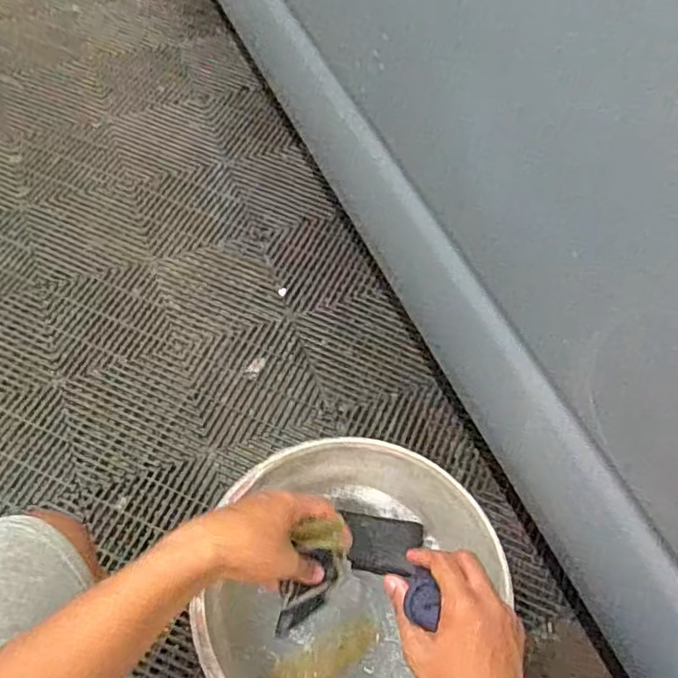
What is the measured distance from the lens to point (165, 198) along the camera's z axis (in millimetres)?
1186

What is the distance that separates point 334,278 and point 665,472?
0.66 m

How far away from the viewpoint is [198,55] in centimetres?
142.1

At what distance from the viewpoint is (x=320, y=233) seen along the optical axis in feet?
3.83

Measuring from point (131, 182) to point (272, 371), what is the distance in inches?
20.15

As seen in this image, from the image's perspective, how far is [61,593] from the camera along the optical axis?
0.44 metres

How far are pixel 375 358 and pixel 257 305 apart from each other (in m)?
0.23

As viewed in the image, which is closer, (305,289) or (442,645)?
(442,645)

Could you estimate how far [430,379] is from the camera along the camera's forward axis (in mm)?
1009

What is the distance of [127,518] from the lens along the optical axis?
843 millimetres

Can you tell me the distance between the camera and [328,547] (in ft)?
1.76

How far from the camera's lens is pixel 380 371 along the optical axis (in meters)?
1.01

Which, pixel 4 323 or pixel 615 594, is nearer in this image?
pixel 615 594

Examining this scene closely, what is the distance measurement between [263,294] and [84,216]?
390 millimetres

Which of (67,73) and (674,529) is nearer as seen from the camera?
(674,529)

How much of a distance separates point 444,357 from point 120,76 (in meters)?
1.09

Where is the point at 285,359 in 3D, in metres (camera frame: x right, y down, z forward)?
(-0.091, 0.039, 1.013)

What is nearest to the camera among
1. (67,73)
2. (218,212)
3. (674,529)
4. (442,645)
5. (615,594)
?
(442,645)

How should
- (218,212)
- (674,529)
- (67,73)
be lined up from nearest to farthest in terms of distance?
(674,529) < (218,212) < (67,73)

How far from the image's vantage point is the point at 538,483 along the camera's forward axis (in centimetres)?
57.3

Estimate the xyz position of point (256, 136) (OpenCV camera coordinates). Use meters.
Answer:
(-0.176, -0.417, 1.298)

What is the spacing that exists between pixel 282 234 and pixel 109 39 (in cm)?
70.0

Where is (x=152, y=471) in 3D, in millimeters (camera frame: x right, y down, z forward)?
(-288, 206, 890)
